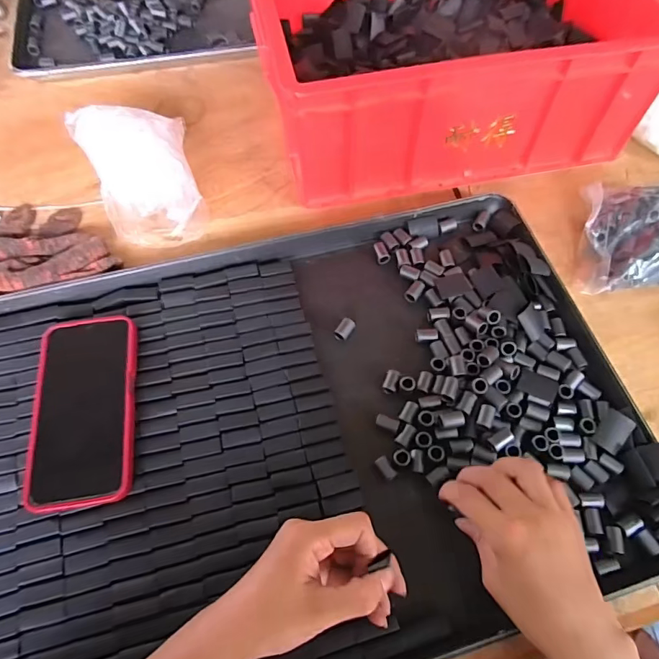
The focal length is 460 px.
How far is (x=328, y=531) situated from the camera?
0.290 metres

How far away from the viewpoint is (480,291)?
0.456m

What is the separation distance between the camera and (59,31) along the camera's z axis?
2.288 ft

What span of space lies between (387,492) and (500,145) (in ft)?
1.273

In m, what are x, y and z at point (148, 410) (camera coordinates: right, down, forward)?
(-0.155, 0.073, 0.400)

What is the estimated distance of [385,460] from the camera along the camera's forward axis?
0.376 metres

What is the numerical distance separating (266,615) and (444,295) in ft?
1.051

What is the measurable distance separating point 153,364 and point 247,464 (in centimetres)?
13.1

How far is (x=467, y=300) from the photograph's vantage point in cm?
45.3

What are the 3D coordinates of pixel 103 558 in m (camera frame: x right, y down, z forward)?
(-0.171, 0.177, 0.344)

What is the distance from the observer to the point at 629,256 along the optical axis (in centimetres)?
45.5

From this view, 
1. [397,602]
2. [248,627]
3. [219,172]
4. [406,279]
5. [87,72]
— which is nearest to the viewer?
[248,627]

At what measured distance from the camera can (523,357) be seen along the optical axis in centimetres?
42.2

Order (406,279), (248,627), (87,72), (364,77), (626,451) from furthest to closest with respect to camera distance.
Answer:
(87,72), (406,279), (364,77), (626,451), (248,627)

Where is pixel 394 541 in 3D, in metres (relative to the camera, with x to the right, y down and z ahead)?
(0.052, 0.170, 0.347)

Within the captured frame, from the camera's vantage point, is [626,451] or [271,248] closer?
[626,451]

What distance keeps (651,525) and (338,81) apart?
45.3cm

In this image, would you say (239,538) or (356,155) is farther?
(356,155)

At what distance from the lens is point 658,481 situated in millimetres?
351

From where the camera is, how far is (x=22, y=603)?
1.082ft

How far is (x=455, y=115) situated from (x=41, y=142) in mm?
498

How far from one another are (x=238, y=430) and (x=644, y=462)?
1.117 feet
